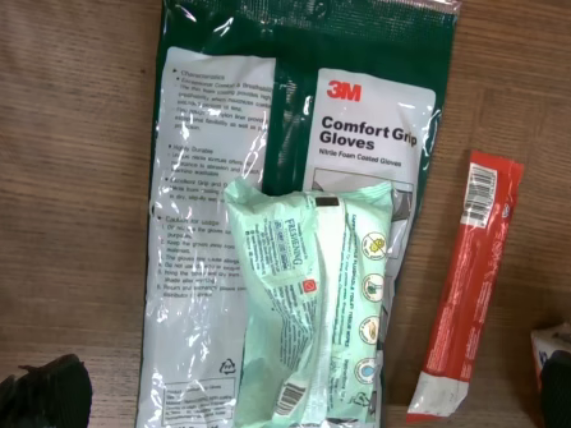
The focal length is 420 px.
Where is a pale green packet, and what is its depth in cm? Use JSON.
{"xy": [312, 234], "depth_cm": 18.0}
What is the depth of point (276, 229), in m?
0.176
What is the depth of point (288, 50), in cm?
19.3
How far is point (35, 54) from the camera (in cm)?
19.4
